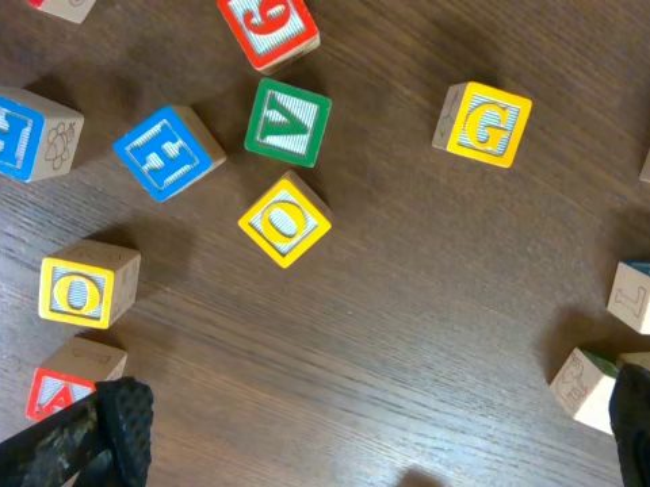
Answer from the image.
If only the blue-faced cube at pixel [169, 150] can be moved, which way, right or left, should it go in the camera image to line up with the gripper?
right
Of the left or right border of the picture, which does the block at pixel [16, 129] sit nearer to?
left
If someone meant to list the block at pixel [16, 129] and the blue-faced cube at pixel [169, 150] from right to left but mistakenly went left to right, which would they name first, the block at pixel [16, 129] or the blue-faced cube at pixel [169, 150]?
the block
